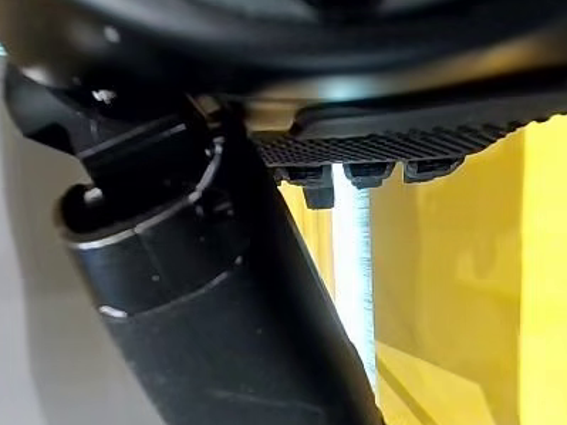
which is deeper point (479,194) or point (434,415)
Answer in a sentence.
Seen from the camera, of point (479,194) and point (434,415) the further one is point (434,415).
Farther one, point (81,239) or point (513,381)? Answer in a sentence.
Of point (81,239) and point (513,381), the more remote from the camera is point (513,381).
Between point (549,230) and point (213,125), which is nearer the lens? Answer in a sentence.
Of point (213,125) and point (549,230), the lower depth value goes to point (213,125).
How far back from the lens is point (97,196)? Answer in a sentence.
Looking through the camera, point (97,196) is about 6.9cm away.
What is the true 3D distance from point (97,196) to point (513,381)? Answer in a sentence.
Point (97,196) and point (513,381) are 66.7cm apart.
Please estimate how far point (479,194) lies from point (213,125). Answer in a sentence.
The Euclidean distance from point (479,194) to point (213,125) measures 63.6cm.
